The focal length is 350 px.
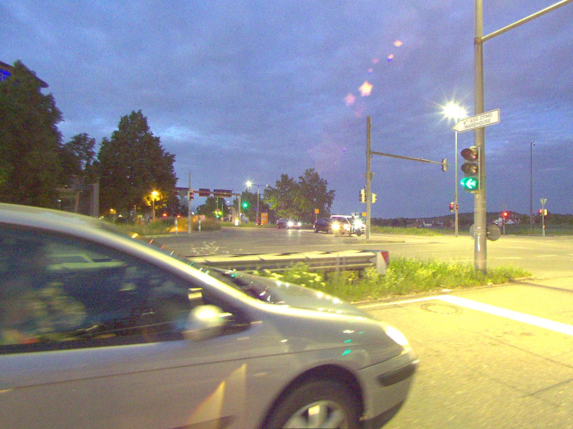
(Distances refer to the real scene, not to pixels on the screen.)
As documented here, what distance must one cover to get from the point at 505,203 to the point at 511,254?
35419 mm

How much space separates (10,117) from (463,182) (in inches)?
1185

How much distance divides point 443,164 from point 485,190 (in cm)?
1940

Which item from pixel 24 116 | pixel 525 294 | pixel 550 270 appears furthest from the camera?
pixel 24 116

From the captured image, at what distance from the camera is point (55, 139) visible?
26.7 meters

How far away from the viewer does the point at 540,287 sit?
7.61 m

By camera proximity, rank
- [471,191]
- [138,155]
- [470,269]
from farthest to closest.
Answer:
1. [138,155]
2. [470,269]
3. [471,191]

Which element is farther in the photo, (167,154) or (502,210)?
(502,210)

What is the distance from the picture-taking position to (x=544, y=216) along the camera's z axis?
3638 centimetres

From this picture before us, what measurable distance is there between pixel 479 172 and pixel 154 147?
3789cm

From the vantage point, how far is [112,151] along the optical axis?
40255 millimetres

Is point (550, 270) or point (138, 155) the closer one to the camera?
point (550, 270)

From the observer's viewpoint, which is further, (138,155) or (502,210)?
(502,210)

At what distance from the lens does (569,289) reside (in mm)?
7544

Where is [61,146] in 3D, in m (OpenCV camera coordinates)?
(-17.56, -5.16, 29.14)

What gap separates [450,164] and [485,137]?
65.9ft

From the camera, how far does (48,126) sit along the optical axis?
28.9 metres

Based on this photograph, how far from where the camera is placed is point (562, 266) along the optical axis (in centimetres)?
1141

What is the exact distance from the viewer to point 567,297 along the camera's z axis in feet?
21.8

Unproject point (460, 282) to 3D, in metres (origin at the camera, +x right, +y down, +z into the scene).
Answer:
(4.04, 1.52, 7.91)

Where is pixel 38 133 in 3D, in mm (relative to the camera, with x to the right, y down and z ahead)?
(-18626, -5895, 28145)

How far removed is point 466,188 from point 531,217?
48096mm

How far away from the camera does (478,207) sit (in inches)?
359
